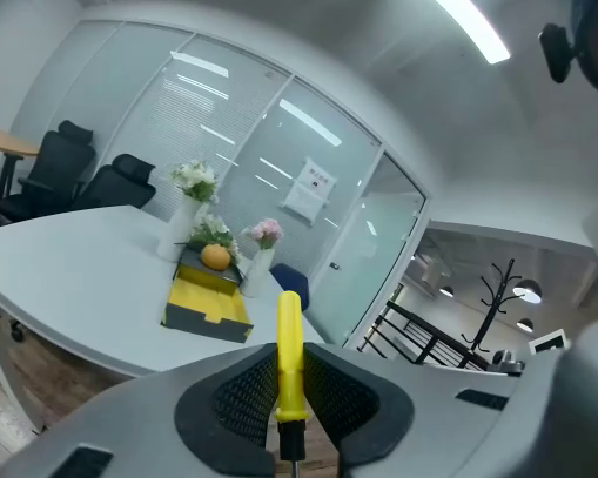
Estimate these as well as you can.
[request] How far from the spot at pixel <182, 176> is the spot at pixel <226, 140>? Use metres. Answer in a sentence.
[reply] The distance of the spot at pixel <226, 140> from the spot at pixel <182, 176> is about 1.06 metres.
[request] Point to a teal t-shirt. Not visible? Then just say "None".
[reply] None
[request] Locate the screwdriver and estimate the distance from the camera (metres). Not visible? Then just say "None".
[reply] <287, 358>, 0.10 metres
